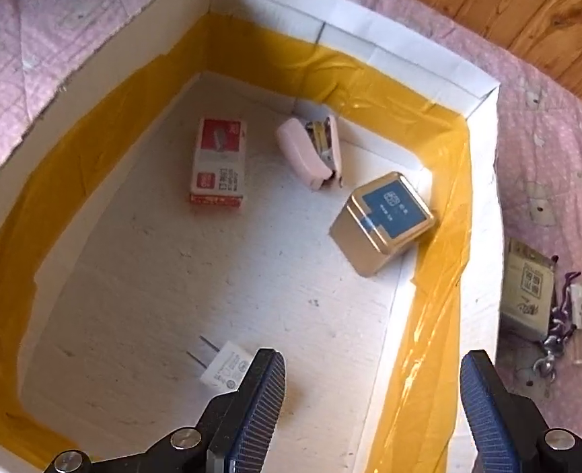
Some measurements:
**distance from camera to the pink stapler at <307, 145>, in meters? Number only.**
0.305

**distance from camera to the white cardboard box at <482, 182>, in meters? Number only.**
0.219

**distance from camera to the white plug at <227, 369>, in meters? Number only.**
0.227

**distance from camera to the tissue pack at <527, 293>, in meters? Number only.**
0.291

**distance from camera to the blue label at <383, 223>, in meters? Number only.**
0.258

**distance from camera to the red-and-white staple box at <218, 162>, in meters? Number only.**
0.292

